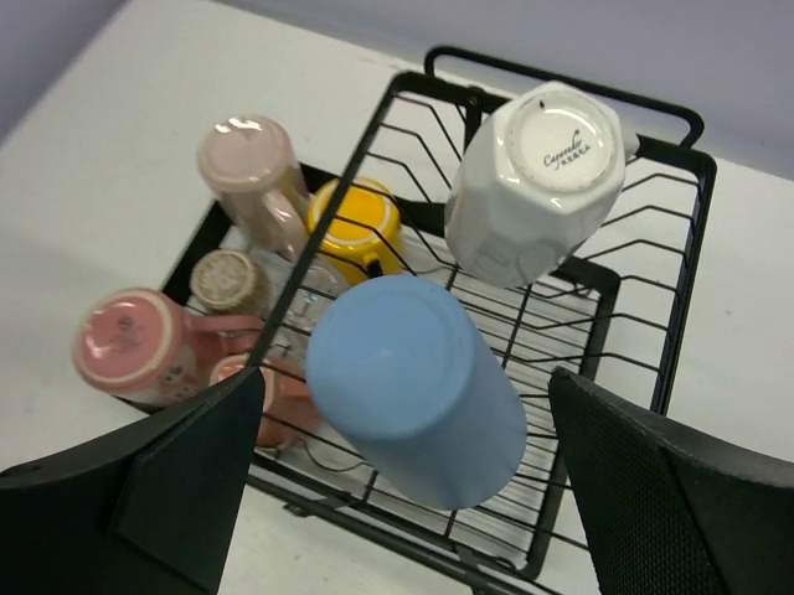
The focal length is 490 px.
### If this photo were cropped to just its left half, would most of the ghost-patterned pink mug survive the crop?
yes

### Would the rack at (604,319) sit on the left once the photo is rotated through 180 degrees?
yes

